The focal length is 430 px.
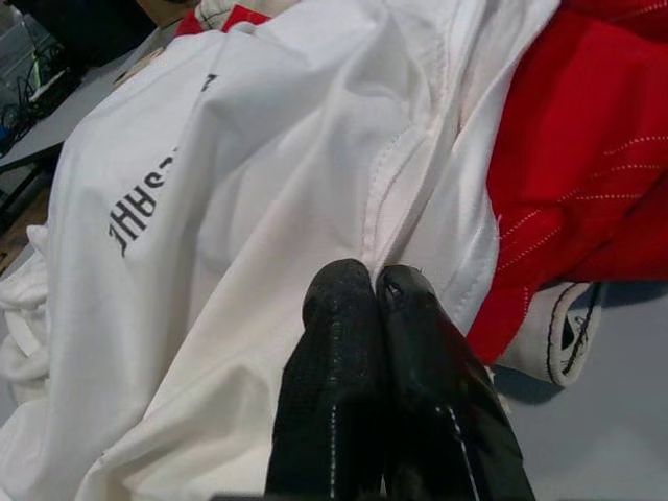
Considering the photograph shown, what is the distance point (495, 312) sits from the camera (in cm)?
12.0

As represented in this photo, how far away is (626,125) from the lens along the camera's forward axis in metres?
0.119

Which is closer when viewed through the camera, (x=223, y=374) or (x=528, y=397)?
(x=223, y=374)

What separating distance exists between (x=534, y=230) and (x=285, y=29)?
0.126 metres

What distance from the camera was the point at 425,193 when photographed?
0.379 feet

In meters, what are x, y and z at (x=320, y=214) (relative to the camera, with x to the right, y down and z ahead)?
(-0.004, -0.011, 0.122)

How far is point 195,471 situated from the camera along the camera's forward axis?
0.368 ft

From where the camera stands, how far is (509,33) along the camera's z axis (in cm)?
14.1

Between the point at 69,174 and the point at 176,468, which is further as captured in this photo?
the point at 69,174

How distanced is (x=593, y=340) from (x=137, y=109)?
0.205 meters

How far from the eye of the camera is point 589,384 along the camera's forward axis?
0.141m

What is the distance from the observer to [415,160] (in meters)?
0.120

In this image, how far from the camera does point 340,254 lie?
0.120m

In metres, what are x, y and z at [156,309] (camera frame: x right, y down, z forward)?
(-0.058, 0.018, 0.135)

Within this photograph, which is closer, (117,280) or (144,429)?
(144,429)

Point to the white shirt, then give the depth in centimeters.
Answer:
[262, 209], 13.2 centimeters

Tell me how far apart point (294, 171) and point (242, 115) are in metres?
0.028

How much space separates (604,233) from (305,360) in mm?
104
